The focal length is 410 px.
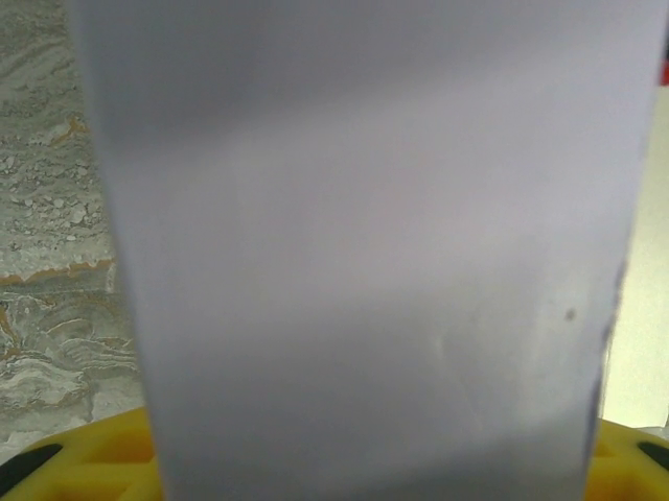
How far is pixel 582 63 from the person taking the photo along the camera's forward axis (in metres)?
0.049

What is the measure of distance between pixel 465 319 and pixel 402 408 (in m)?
0.014

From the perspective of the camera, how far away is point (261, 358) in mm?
50

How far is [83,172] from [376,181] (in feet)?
0.465

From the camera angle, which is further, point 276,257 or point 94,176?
point 94,176

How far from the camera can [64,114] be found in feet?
0.470

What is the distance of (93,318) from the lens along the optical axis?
0.162 meters

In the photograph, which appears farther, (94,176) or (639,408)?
(639,408)

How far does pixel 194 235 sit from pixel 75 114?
0.432 feet

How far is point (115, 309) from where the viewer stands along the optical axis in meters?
0.163

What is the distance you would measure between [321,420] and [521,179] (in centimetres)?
3.9

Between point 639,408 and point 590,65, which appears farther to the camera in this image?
point 639,408

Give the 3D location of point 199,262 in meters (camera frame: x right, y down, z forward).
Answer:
(-0.017, 0.001, 0.048)

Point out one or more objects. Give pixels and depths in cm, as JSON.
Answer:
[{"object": "lavender card", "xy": [366, 262], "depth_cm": 5.0}]

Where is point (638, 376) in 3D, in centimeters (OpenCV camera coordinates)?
(17.5, 7.4, 23.8)

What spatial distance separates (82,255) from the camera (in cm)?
15.5

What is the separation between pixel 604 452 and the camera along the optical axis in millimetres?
61

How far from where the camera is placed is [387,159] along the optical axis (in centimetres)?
4.9
